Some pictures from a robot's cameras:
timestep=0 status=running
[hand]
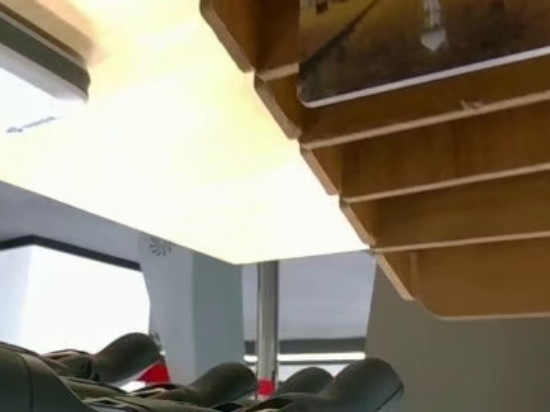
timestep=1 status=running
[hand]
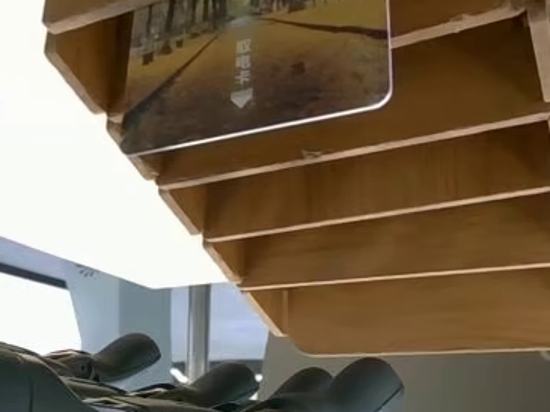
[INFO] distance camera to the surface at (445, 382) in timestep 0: 34 centimeters
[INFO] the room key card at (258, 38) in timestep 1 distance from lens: 13 centimeters
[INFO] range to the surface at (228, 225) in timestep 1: 20 centimeters
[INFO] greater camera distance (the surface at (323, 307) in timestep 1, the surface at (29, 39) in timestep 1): The surface at (29, 39) in timestep 1
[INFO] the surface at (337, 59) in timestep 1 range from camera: 12 centimeters
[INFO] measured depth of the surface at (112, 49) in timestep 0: 34 centimeters
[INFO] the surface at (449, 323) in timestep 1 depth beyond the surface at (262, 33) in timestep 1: 9 centimeters
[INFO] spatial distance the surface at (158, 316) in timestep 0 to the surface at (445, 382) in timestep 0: 131 centimeters
